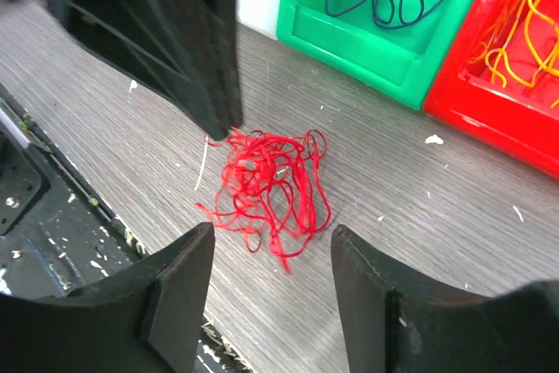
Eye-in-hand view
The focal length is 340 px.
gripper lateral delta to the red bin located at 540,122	132 mm right
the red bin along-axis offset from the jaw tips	47 mm
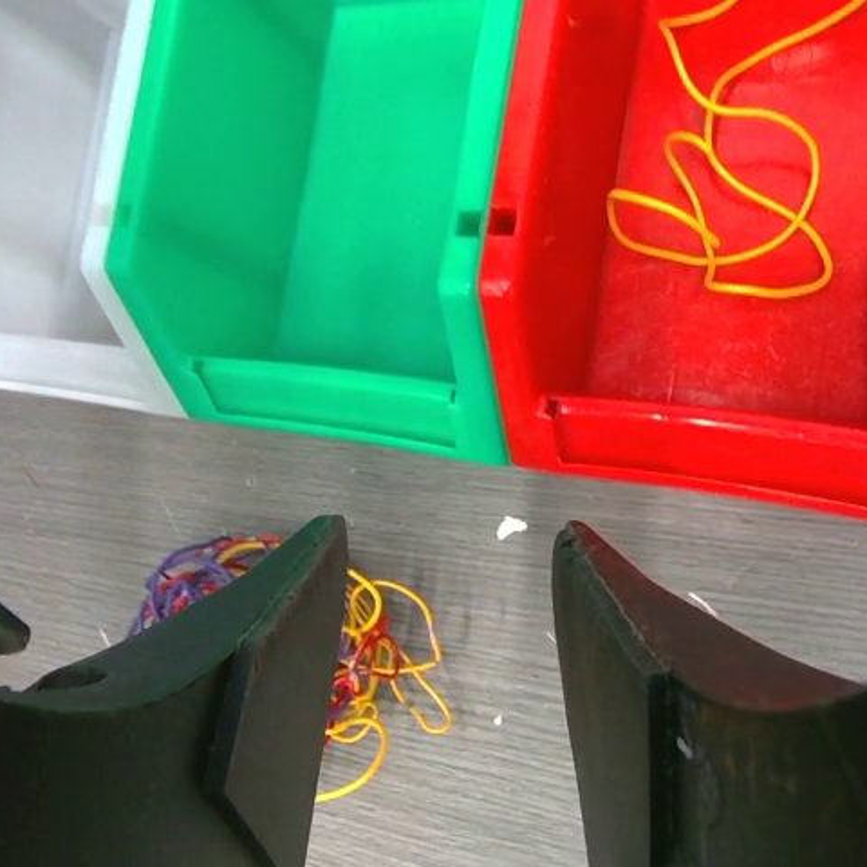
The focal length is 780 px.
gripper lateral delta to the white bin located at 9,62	178 mm left
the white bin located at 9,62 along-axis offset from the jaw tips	237 mm
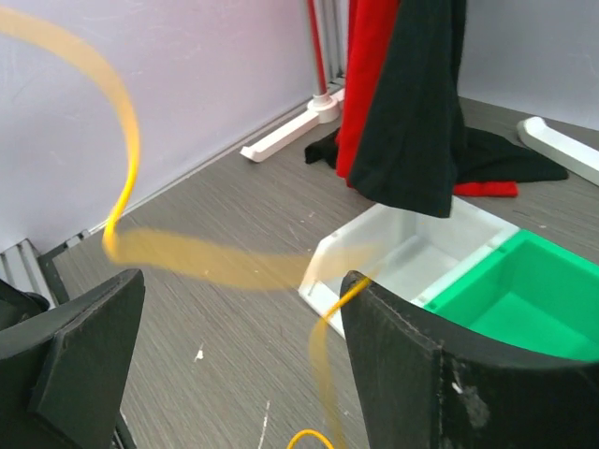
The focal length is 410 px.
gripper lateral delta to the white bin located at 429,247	219 mm right
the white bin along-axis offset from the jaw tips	207 mm
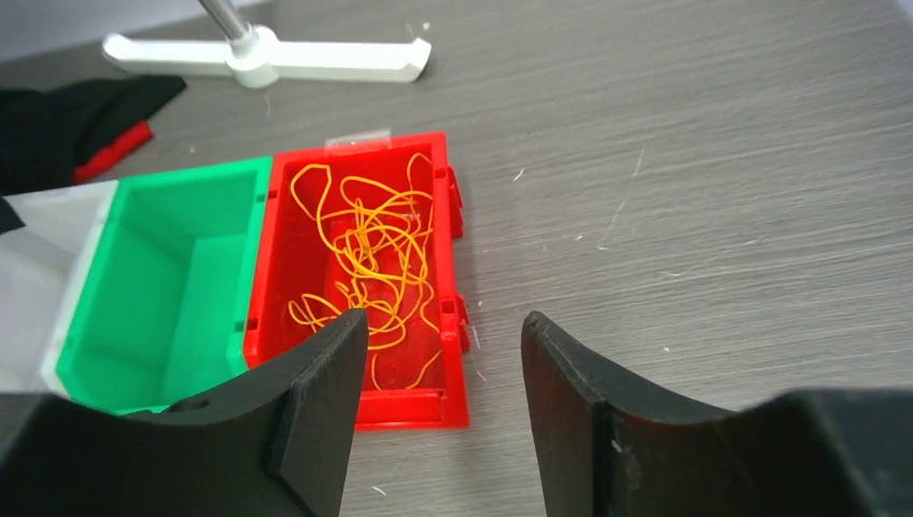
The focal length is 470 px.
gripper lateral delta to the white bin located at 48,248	335 mm left
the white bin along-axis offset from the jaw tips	178 mm
